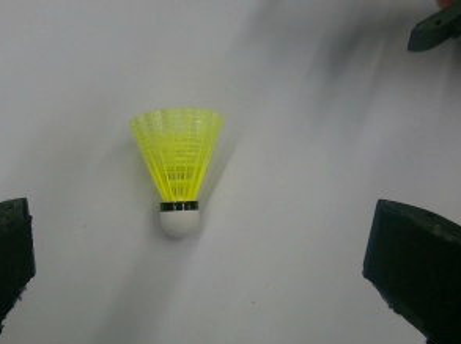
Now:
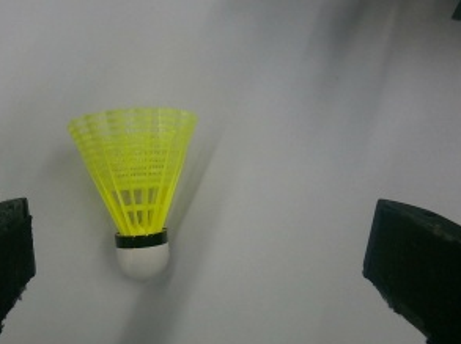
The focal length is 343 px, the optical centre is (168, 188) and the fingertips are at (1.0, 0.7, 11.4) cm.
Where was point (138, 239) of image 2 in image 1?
[177, 204]
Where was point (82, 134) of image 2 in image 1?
[141, 127]
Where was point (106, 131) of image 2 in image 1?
[159, 124]
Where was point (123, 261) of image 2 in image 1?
[165, 222]
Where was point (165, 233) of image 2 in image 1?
[198, 202]
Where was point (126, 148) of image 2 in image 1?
[173, 137]
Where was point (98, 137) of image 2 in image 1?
[153, 129]
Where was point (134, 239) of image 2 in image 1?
[174, 205]
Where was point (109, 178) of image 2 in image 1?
[159, 159]
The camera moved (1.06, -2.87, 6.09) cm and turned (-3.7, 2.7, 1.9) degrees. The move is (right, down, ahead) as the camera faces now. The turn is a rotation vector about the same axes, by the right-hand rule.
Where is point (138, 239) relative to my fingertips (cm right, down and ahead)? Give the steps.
Same point in image 1: (177, 204)
Lens distortion: small
With the camera's turn undone = (177, 204) rotated by (3.7, -2.7, -1.9) degrees = (161, 182)
Shift in y = 182 - 239 = -57 px
Pixels from centre = 182 - 188 = -6 px
Depth = (focal length * move down - pixels from centre * move ahead) / shift = (343 * (-2.87) - (-6) * 6.09) / (-57) = (-984.41 - (-36.54)) / (-57) = -947.87 / (-57) = 16.6 cm
Right of the camera = (x - centre x) * depth / focal length = (138 - 168) * 16.6 / 343 = -1.5 cm
Down from the camera = (y - centre y) * depth / focal length = (239 - 188) * 16.6 / 343 = 2.5 cm
From the fingertips = (right, down, depth) - fingertips = (-1.5, 2.5, 16.6) - (1.0, 0.7, 11.4) = (-2.5, 1.8, 5.2) cm
Between the fingers? no
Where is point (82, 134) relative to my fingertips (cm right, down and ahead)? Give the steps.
Same point in image 1: (141, 127)
Lens distortion: small
With the camera's turn undone = (141, 127) rotated by (3.7, -2.7, -1.9) degrees = (122, 105)
Shift in x = 122 - 82 = 40 px
Pixels from centre = 122 - 168 = -46 px
Depth = (focal length * move right - pixels from centre * move ahead) / shift = (343 * 1.06 - (-46) * 6.09) / 40 = (363.58 - (-280.14)) / 40 = 643.72 / 40 = 16.1 cm
Right of the camera = (x - centre x) * depth / focal length = (82 - 168) * 16.1 / 343 = -4.0 cm
Down from the camera = (y - centre y) * depth / focal length = (134 - 188) * 16.1 / 343 = -2.5 cm
From the fingertips = (right, down, depth) - fingertips = (-4.0, -2.5, 16.1) - (1.0, 0.7, 11.4) = (-5.0, -3.2, 4.7) cm
Between the fingers? no
